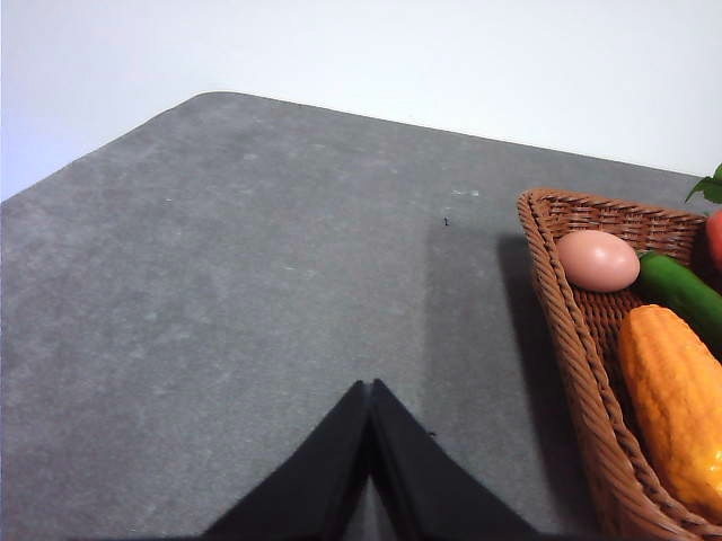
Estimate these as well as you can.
Left/right offset of the basket near (570,327) with respect to the end effector? Roughly is fine.
Answer:
Maybe 10 centimeters to the right.
In the end effector's frame, what displacement reaches the corn near (680,401)? Roughly is fine.
Answer:
It needs 15 centimeters to the right, 7 centimeters down and 10 centimeters forward.
What's the remaining forward stroke to the basket near (570,327)? Roughly is fine.
Answer:
About 14 centimeters.
Suppose you drive the end effector forward by 13 centimeters. Would you still come up short of the egg near (599,260)? Answer yes or no.
Answer:
Yes.
I'm aiming for the green vegetable near (685,294): left or right from here?
Answer:
The green vegetable near (685,294)? right.
